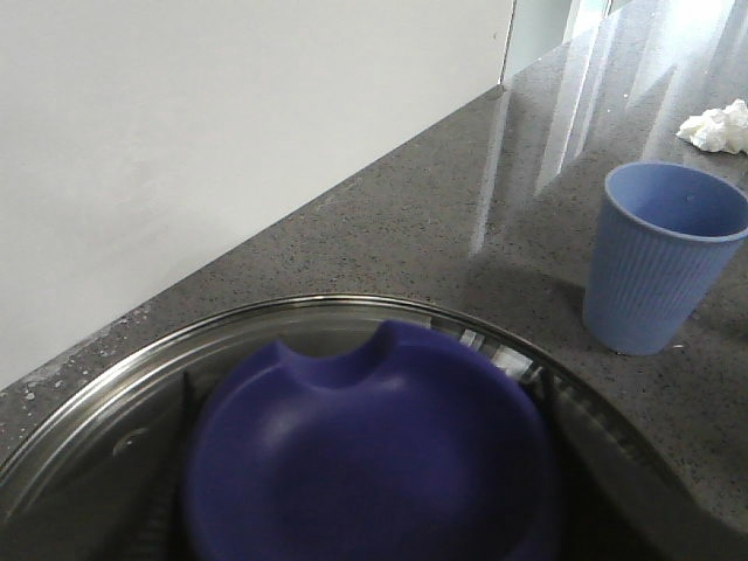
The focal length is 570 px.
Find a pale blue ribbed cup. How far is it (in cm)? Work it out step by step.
Position in the image: (637, 291)
Endpoints: (651, 353), (683, 166)
Apparent size = sqrt((683 - 651)^2 + (353 - 166)^2) = 190 px
Real size: about 11.8 cm
Depth = focal length * real size / apparent size = 570 * 11.8 / 190 = 35.4 cm
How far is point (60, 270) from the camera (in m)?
0.34
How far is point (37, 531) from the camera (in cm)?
6.2
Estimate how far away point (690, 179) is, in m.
0.35
